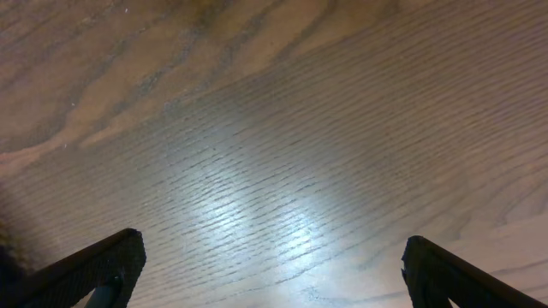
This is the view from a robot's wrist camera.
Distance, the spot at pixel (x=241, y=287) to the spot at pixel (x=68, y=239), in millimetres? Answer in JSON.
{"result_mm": 144}
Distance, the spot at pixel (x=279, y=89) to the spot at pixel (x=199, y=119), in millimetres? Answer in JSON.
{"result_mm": 56}
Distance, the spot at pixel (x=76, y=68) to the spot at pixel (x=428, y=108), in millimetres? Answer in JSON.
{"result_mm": 226}
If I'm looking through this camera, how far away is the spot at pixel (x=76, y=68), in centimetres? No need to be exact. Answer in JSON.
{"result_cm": 17}
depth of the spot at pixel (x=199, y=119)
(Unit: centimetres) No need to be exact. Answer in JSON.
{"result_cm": 18}
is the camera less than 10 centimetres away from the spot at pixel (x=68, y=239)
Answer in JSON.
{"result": false}
